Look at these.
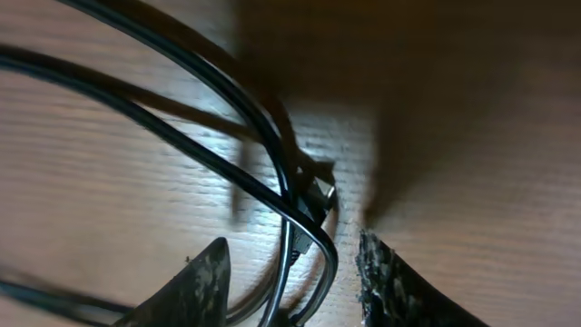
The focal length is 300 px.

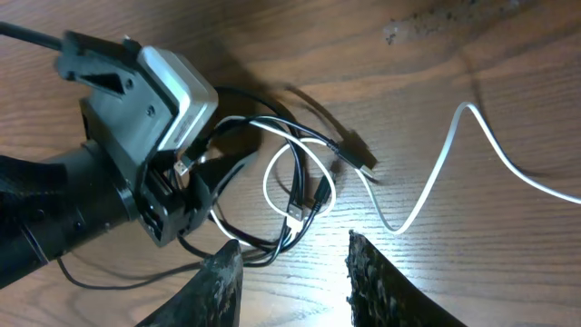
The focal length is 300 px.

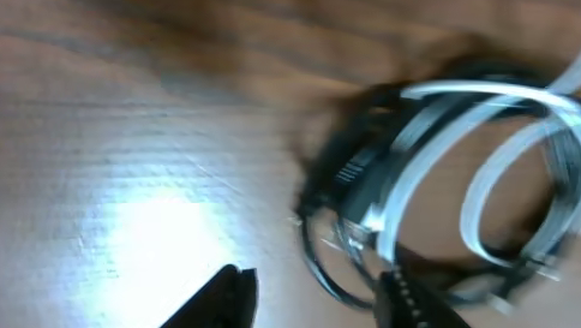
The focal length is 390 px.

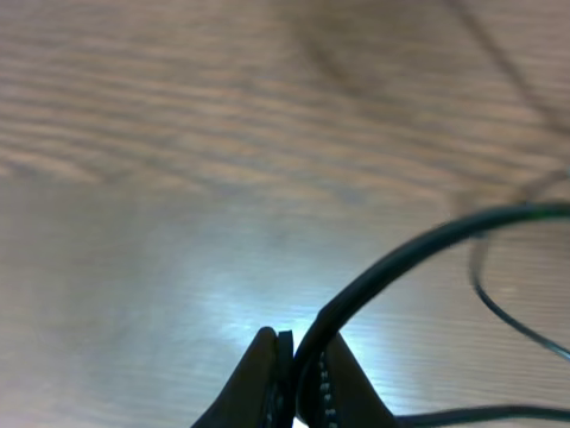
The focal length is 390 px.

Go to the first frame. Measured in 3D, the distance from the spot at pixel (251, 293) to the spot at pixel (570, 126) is 12.2 centimeters.
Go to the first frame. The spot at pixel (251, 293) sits 12.7 centimeters from the camera.
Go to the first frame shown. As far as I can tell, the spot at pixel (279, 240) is 10.7 centimeters from the camera.
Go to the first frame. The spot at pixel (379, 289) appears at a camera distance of 8.8 centimeters.
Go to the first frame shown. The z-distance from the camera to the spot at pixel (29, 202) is 10.8 centimeters.
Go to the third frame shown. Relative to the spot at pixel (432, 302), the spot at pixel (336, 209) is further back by 8.8 centimeters.
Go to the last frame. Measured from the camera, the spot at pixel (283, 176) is 26.3 centimeters away.
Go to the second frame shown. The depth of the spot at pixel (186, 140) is 18.9 centimeters.
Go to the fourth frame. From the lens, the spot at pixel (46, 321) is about 28.3 centimeters away.
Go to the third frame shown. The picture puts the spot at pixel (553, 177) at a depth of 19.7 centimeters.
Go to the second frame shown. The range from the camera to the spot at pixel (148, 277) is 35.6 centimeters.
